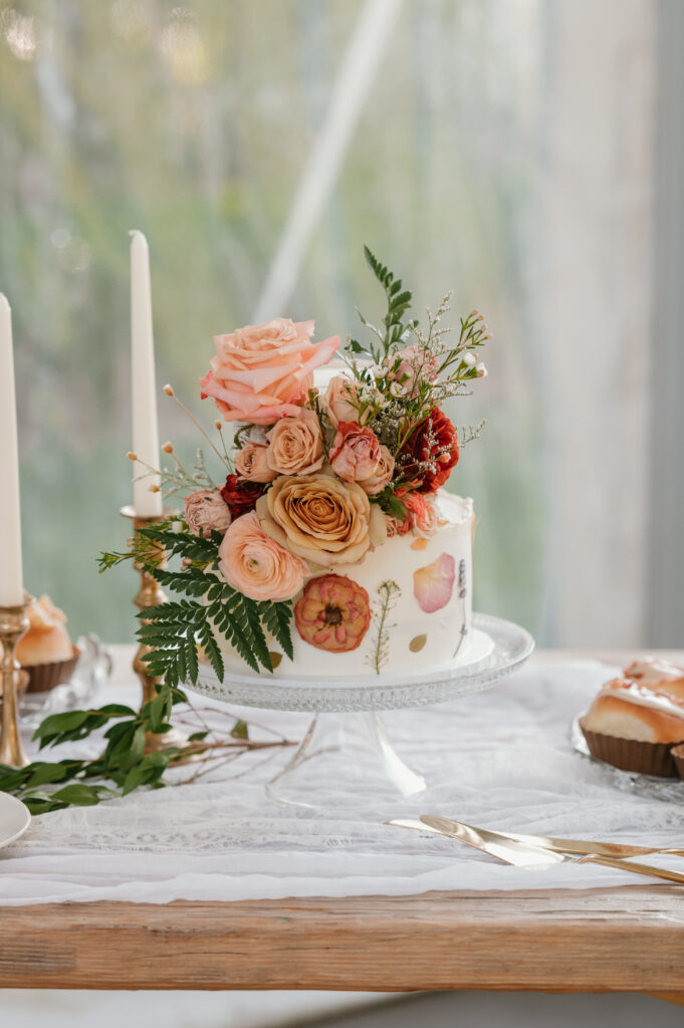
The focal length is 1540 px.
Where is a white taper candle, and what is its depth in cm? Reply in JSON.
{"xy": [143, 382], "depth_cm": 120.3}
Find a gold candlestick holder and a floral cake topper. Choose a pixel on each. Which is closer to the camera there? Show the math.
Gold candlestick holder: pixel (140, 666), depth ≈ 123.5 cm
Floral cake topper: pixel (307, 482), depth ≈ 106.3 cm
Comparison: 106.3 < 123.5
Answer: floral cake topper
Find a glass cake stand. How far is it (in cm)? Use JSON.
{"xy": [357, 725], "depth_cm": 121.0}
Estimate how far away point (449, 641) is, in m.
1.142
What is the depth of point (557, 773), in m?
1.179
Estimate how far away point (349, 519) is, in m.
1.051
